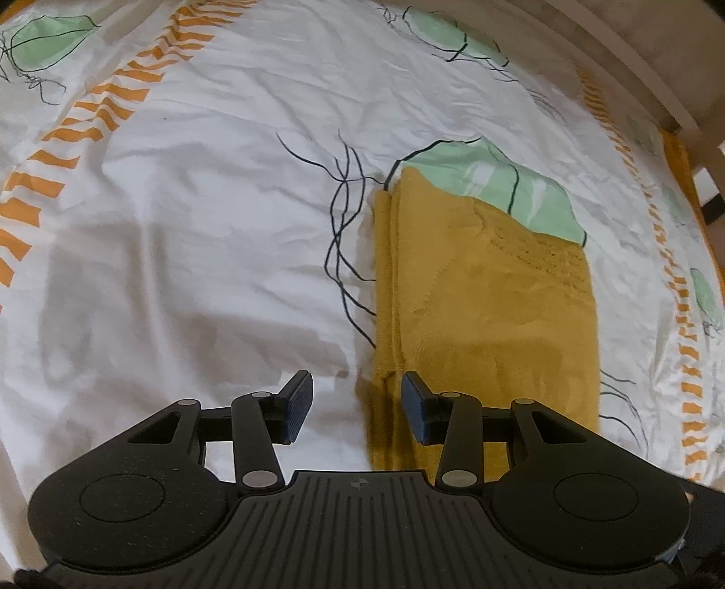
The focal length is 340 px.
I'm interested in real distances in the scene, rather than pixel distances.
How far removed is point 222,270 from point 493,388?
0.568 feet

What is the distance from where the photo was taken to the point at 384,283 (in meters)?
0.210

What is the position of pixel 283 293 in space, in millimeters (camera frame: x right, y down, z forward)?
(-44, -6, 193)

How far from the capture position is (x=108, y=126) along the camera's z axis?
19.8 cm

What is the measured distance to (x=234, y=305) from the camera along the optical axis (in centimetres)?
18.0

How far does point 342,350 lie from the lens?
19.0cm

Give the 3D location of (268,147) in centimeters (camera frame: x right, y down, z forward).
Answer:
(-7.1, -12.3, 23.7)

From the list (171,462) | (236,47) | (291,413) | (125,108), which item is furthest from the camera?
(236,47)

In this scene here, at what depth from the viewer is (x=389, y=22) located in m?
0.419

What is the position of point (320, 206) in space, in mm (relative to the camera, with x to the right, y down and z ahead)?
(-27, -69, 230)

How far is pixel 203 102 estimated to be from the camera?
0.235 meters

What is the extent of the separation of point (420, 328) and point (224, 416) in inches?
4.97

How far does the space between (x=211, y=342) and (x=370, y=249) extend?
0.393 ft

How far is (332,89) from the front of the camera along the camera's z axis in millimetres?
292

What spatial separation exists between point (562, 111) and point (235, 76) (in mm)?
537

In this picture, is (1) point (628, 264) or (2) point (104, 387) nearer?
(2) point (104, 387)

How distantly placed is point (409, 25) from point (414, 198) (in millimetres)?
462

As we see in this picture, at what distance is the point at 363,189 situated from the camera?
9.85 inches

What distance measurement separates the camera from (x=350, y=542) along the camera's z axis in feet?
0.145

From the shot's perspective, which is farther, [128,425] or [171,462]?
[128,425]

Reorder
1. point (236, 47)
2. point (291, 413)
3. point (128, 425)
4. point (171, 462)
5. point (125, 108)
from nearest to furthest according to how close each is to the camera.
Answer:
point (171, 462), point (291, 413), point (128, 425), point (125, 108), point (236, 47)

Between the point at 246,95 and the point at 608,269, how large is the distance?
0.410 meters

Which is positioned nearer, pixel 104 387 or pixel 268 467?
pixel 268 467
